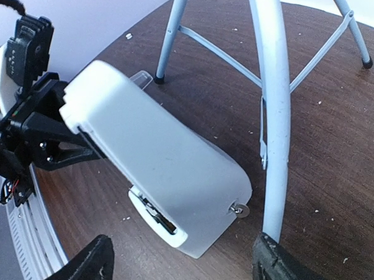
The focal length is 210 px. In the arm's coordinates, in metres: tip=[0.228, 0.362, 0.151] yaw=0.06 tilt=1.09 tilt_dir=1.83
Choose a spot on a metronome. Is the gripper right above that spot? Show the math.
Metronome: pixel (157, 154)
Spot straight below the gripper: (228, 257)
Gap right in the picture ≈ -0.006 m
Gap up in the picture ≈ 0.044 m
Picture right, in the arm's axes = (cos(yaw), sin(yaw)) = (cos(0.06), sin(0.06)) = (0.998, 0.060)
Picture up, in the arm's axes = (-sin(yaw), cos(yaw)) = (-0.060, 0.998)
Move = gap right × picture right + gap up × picture up = -0.006 × (0.998, 0.060) + 0.044 × (-0.060, 0.998) = (-0.009, 0.044) m
Goal = tip + move = (0.228, 0.362) + (-0.009, 0.044) = (0.219, 0.406) m
Distance to move = √((-0.009)² + 0.044²) = 0.045 m
Lined up (within 0.02 m)? 0.045 ≥ 0.02, so no
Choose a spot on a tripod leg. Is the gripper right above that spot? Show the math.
Tripod leg: pixel (269, 80)
Spot straight below the gripper: (228, 257)
Gap right in the picture ≈ 0.057 m
Gap up in the picture ≈ 0.067 m
Picture right, in the arm's axes = (cos(yaw), sin(yaw)) = (cos(0.06), sin(0.06)) = (0.998, 0.060)
Picture up, in the arm's axes = (-sin(yaw), cos(yaw)) = (-0.060, 0.998)
Move = gap right × picture right + gap up × picture up = 0.057 × (0.998, 0.060) + 0.067 × (-0.060, 0.998) = (0.053, 0.070) m
Goal = tip + move = (0.228, 0.362) + (0.053, 0.070) = (0.281, 0.432) m
Distance to move = √(0.053² + 0.070²) = 0.088 m
Lined up (within 0.02 m)? 0.088 ≥ 0.02, so no
